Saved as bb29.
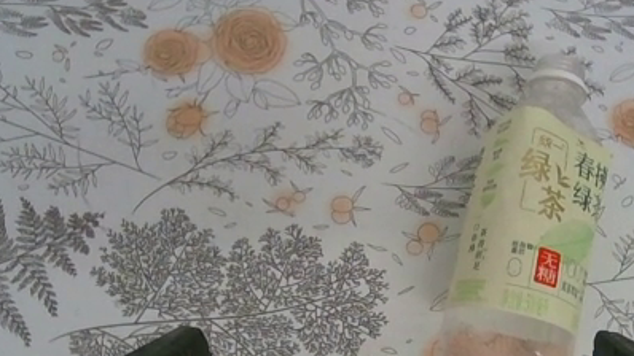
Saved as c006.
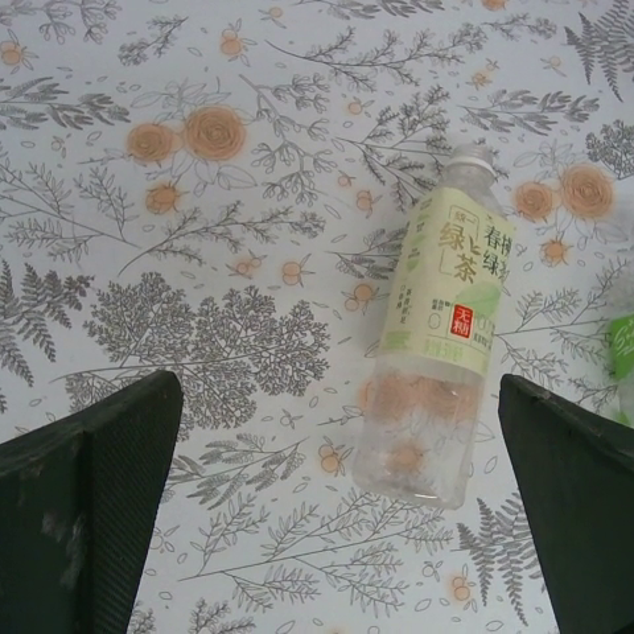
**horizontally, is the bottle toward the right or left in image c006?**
right

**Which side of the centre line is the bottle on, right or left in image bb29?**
right

